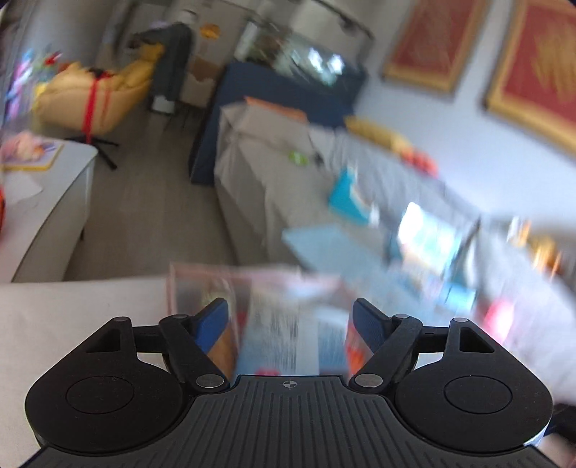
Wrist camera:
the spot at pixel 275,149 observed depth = 145.3 cm
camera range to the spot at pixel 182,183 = 170.1 cm
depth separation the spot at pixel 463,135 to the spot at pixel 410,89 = 30.6 cm
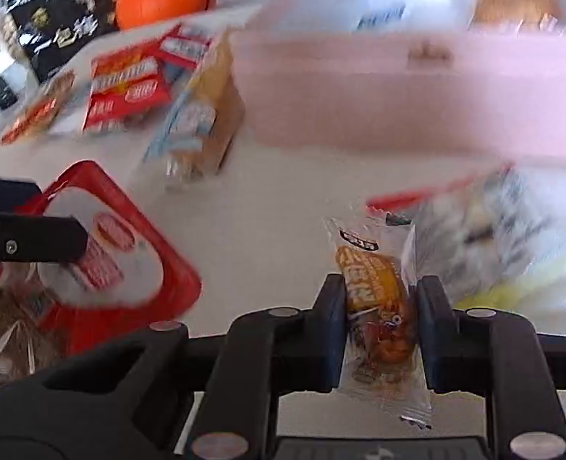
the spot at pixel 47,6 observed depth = 76.7 cm
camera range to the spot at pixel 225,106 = 31.2 cm
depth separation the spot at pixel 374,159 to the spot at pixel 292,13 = 4.5 cm
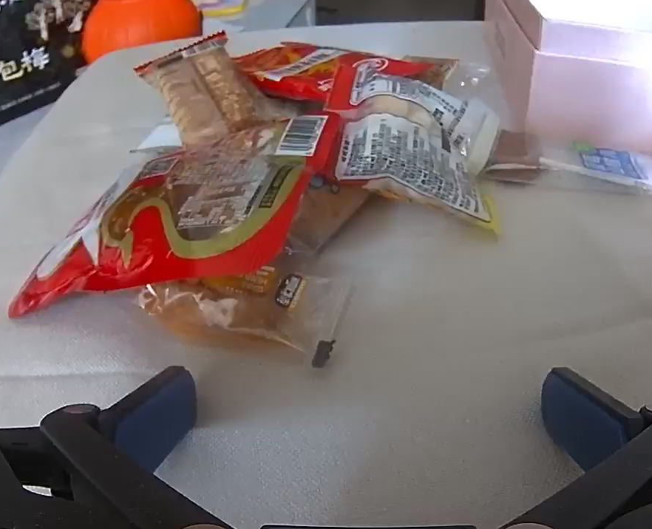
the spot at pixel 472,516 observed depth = 12.5 cm
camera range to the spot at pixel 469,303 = 18.3 cm
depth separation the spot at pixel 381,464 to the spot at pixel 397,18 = 209.9 cm
